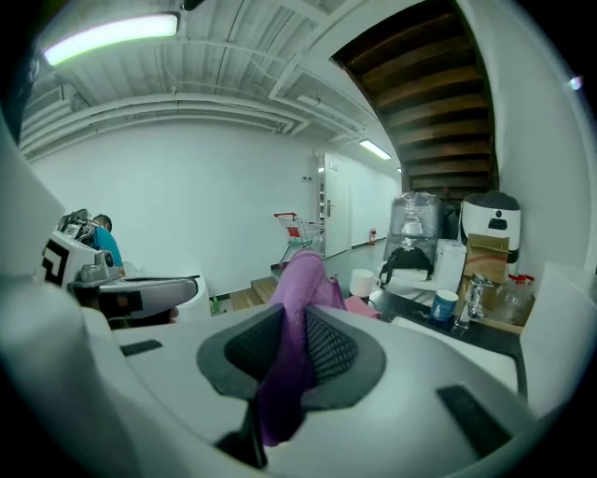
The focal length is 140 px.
* **range offset the spot at pixel (223, 267) behind the purple towel at (303, 281) (cm):** 167
* **depth offset the spot at pixel (202, 259) relative to the spot at pixel (288, 327) (cm):** 153
* **distance between the spot at pixel (272, 191) and the purple towel at (303, 281) (cm):** 209
* **the spot at pixel (306, 145) to the spot at pixel (327, 248) dist (cm):** 195
